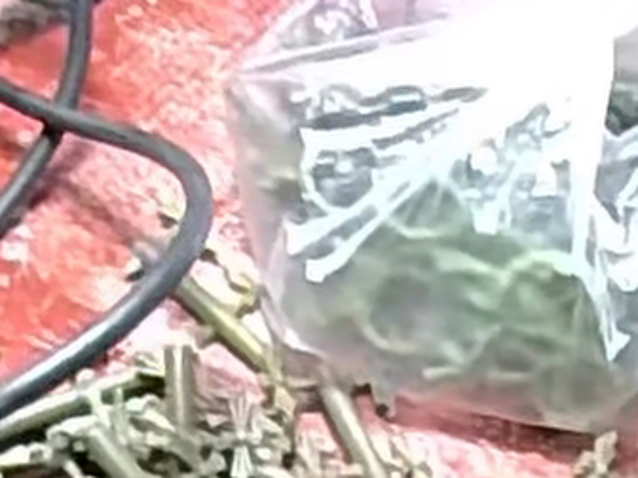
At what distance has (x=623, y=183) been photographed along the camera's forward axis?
0.272 metres

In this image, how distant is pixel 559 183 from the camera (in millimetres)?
261

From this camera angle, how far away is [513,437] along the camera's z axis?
28.7 cm

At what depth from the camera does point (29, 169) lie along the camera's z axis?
12.47 inches

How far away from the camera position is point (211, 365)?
29.7 centimetres

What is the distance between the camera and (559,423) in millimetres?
279

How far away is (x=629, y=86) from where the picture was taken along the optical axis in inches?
11.10

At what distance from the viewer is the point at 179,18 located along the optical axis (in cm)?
36.7

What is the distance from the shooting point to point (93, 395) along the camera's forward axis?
0.918 feet
